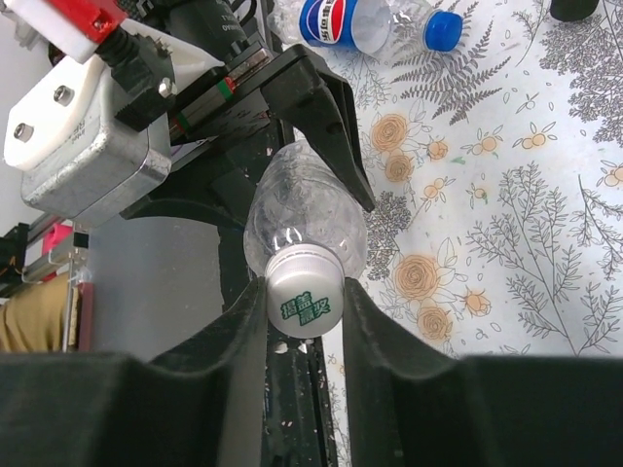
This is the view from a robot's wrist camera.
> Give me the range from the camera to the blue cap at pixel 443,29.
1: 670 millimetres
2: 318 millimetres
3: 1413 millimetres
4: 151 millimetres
2
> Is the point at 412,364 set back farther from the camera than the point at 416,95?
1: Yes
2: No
2
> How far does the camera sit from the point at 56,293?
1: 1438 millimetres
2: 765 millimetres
2
